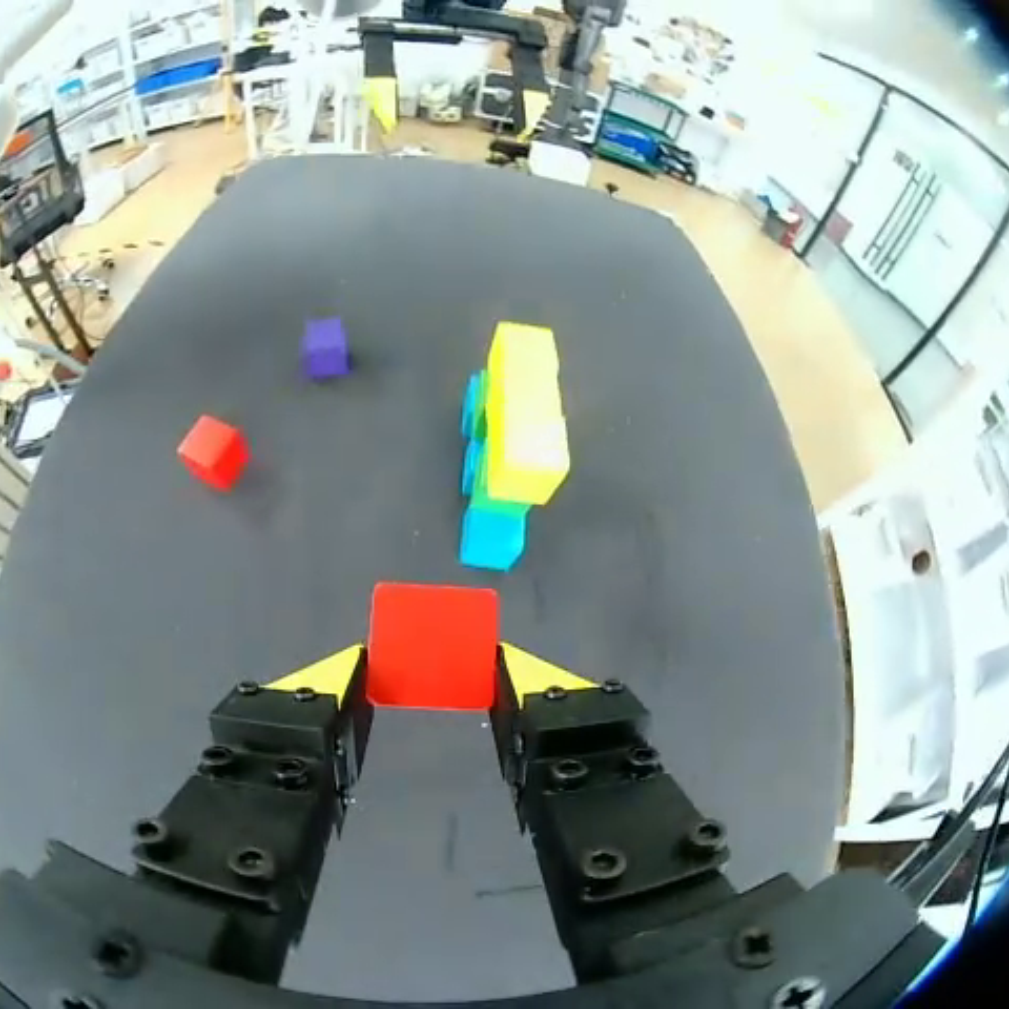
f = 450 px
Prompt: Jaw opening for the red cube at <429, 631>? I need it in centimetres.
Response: 3.0 cm.

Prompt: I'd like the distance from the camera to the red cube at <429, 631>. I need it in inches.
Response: 3.9 in.

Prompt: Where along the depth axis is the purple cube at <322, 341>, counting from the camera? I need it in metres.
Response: 0.285 m.

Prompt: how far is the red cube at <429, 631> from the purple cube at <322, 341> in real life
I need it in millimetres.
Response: 242 mm.

